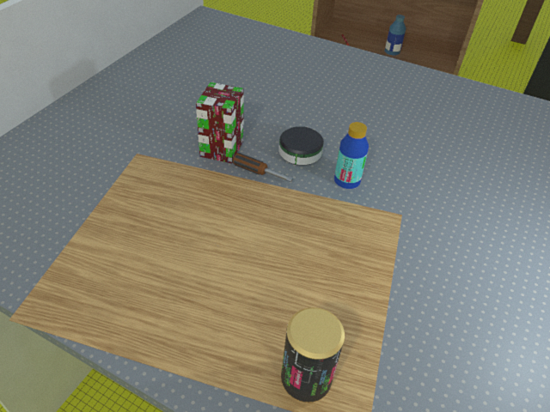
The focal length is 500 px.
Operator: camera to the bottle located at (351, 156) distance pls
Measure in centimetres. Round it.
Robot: Roughly 87 cm from the viewpoint.
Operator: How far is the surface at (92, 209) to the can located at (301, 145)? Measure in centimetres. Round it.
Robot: Around 40 cm.
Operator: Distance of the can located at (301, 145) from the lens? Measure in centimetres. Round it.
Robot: That's 95 cm.
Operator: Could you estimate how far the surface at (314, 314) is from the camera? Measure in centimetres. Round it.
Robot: Roughly 59 cm from the viewpoint.
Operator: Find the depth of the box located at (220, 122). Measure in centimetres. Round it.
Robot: It's 89 cm away.
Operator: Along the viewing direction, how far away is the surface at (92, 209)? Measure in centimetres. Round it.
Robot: The surface at (92, 209) sits about 85 cm away.
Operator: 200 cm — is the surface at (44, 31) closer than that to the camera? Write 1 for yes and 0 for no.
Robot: 1
